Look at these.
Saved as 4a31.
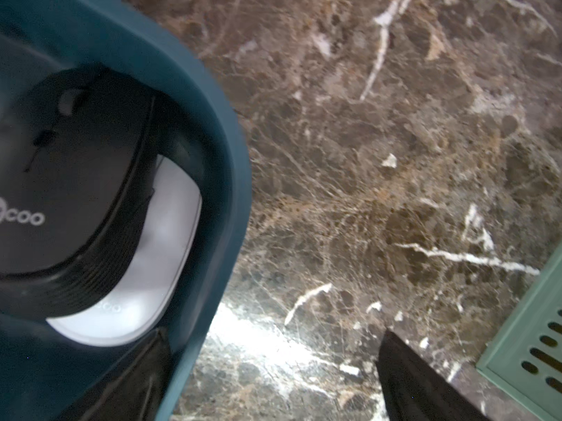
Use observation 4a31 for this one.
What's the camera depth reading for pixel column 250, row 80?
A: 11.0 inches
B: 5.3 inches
B: 5.3 inches
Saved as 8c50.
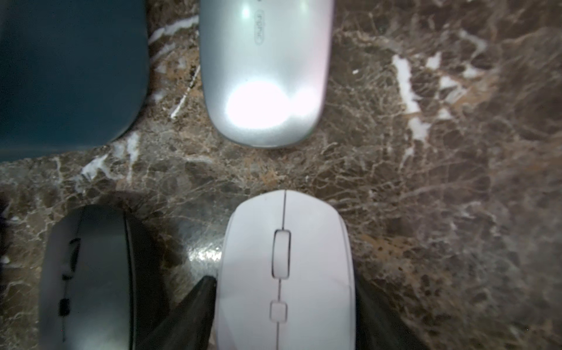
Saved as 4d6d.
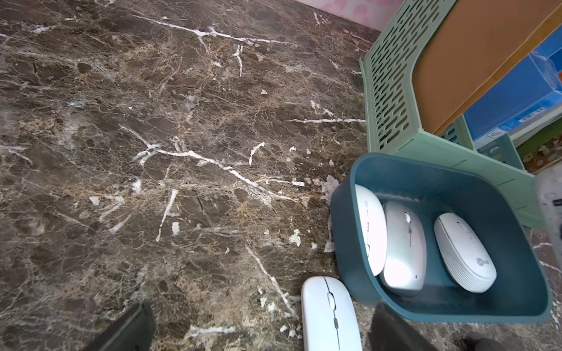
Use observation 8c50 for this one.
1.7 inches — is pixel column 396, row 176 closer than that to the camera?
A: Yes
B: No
B: No
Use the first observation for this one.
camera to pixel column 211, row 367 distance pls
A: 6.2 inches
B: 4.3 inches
A: 6.2 inches
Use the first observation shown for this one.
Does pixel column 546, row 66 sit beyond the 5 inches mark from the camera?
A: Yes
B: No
A: Yes
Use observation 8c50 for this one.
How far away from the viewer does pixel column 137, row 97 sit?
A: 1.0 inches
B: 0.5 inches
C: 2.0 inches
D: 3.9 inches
D: 3.9 inches
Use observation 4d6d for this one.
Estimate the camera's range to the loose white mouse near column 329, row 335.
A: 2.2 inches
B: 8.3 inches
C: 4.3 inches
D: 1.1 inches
B: 8.3 inches
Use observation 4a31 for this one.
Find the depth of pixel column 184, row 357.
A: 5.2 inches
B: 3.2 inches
B: 3.2 inches
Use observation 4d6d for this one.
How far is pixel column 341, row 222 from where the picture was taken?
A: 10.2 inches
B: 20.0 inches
A: 10.2 inches
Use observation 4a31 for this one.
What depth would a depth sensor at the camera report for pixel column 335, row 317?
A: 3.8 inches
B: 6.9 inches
B: 6.9 inches
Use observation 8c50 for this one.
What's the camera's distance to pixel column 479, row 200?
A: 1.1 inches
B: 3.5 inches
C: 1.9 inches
B: 3.5 inches
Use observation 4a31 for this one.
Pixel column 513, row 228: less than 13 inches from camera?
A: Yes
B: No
A: Yes
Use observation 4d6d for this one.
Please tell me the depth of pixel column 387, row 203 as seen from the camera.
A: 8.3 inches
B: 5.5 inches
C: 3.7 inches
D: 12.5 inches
D: 12.5 inches
